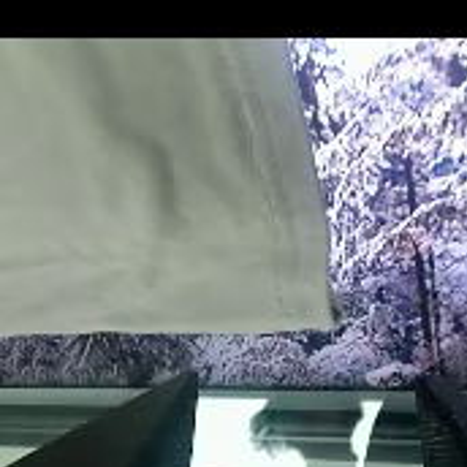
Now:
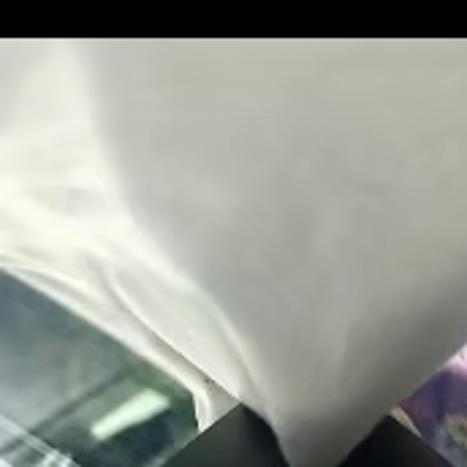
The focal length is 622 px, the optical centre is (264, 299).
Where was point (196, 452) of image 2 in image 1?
on the gripper
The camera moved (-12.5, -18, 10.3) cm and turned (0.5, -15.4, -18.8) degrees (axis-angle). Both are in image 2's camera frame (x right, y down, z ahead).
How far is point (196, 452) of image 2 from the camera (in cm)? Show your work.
Same point in image 1: it moves with the camera, so can't triangulate
Depth by eye ≈ 11.4 cm
